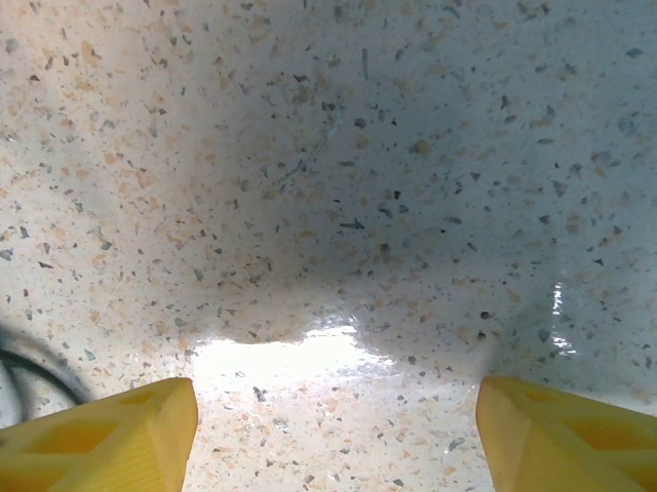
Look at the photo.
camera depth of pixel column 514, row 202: 9cm.
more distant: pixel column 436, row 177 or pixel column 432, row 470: Pixel column 432, row 470.
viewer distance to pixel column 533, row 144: 8cm.
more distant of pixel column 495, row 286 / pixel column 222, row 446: Pixel column 222, row 446.
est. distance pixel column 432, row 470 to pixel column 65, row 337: 11cm.
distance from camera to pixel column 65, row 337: 12cm.
